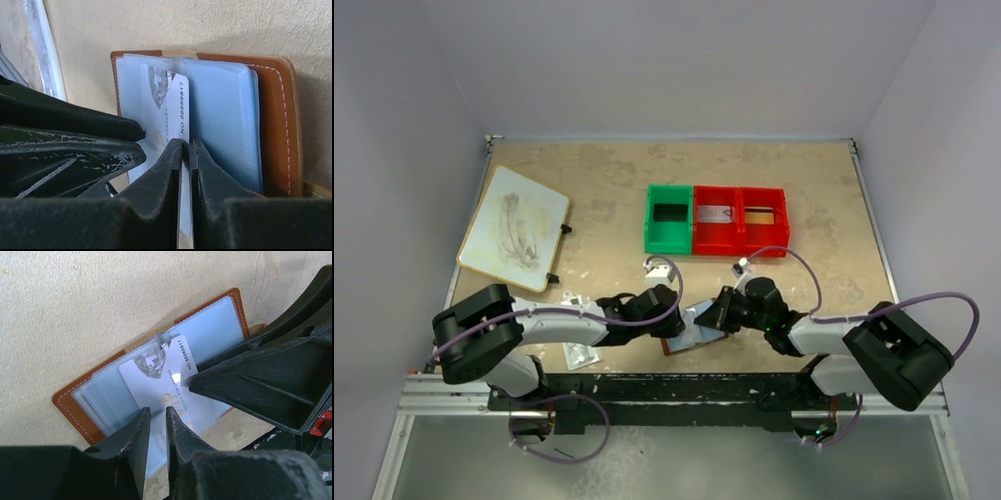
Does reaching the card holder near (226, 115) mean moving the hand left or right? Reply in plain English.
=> Horizontally, the card holder near (226, 115) is offset from the gripper to the right.
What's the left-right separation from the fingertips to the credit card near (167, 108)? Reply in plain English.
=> Measured sideways from the fingers, the position of the credit card near (167, 108) is 0.4 inches to the left.
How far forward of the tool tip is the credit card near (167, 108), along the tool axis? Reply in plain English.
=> In the pointing direction, the distance still to close between the jaws and the credit card near (167, 108) is 0.7 inches.
